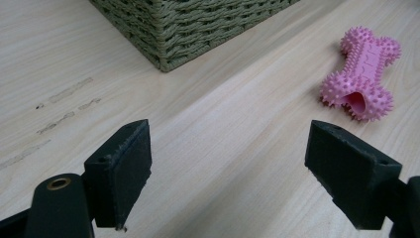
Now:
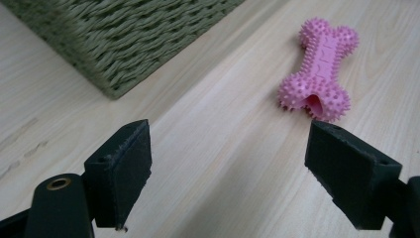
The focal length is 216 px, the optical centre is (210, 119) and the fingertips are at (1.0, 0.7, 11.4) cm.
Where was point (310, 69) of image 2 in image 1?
[355, 69]
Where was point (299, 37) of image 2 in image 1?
[341, 43]
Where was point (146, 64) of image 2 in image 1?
[198, 45]
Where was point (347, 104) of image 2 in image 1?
[390, 105]
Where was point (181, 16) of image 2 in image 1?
[238, 6]
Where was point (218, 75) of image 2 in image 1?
[262, 66]
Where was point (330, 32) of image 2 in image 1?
[374, 40]
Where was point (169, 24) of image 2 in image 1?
[227, 11]
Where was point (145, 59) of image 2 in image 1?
[199, 40]
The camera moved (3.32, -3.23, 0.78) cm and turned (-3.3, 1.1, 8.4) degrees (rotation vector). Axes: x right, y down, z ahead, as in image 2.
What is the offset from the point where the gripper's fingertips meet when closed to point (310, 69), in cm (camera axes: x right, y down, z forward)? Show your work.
In image 1: (355, 69)
Lens distortion: small
Without the rotation = (355, 69) rotated by (3.3, -1.1, -8.4) degrees = (342, 36)
Shift in y = 36 - 69 = -33 px
Pixels from centre = 36 - 119 = -83 px
Depth = (focal length * move down - pixels from centre * move ahead) / shift = (216 * (-3.23) - (-83) * 0.78) / (-33) = (-697.68 - (-64.74)) / (-33) = -632.94 / (-33) = 19.2 cm
Right of the camera = (x - centre x) * depth / focal length = (310 - 210) * 19.2 / 216 = 8.9 cm
Down from the camera = (y - centre y) * depth / focal length = (69 - 119) * 19.2 / 216 = -4.4 cm
Offset = (right, down, depth) - fingertips = (8.9, -4.4, 19.2) - (1.0, 0.7, 11.4) = (7.9, -5.1, 7.8) cm
Between the fingers? no
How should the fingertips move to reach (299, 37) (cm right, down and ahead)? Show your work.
In image 1: (341, 43)
Lens distortion: small
Without the rotation = (341, 43) rotated by (3.3, -1.1, -8.4) degrees = (325, 11)
Shift in x = 325 - 299 = 26 px
Pixels from centre = 325 - 210 = 115 px
Depth = (focal length * move right - pixels from centre * move ahead) / shift = (216 * 3.32 - 115 * 0.78) / 26 = (717.12 - 89.7) / 26 = 627.42 / 26 = 24.1 cm
Right of the camera ~ 10.1 cm
Down from the camera ~ -9.2 cm
Offset = (right, down, depth) - fingertips = (10.1, -9.2, 24.1) - (1.0, 0.7, 11.4) = (9.1, -9.9, 12.7) cm
Between the fingers? no
